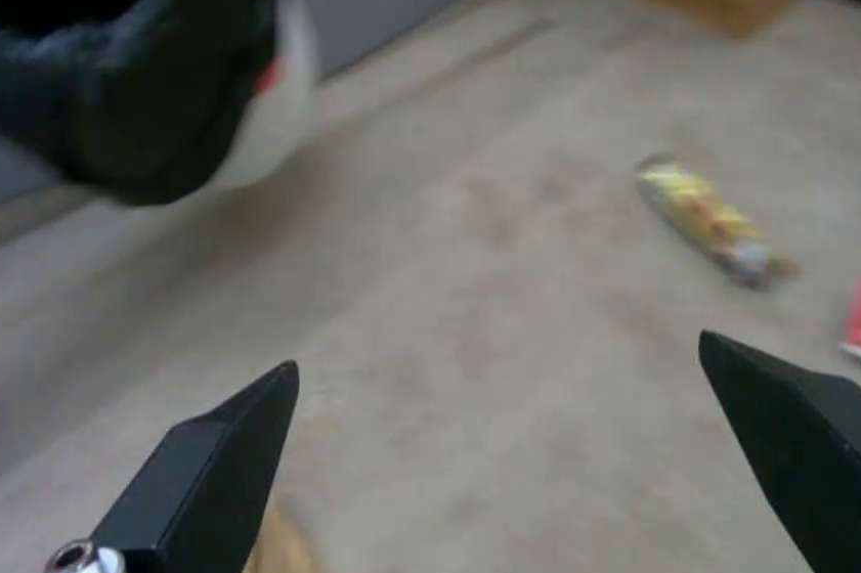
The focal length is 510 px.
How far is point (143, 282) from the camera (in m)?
0.625
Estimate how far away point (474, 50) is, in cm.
95.2
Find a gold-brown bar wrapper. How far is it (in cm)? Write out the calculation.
Location: (712, 218)
Opposite edges: (691, 245), (727, 204)
Apparent span = √((727 - 691)² + (245 - 204)²) = 55 px
True span ≈ 6.7 cm
Depth = focal length × true span / apparent span = 510 × 6.7 / 55 = 62.1 cm
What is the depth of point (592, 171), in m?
0.736
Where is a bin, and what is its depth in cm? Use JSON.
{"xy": [123, 75], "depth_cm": 36.8}
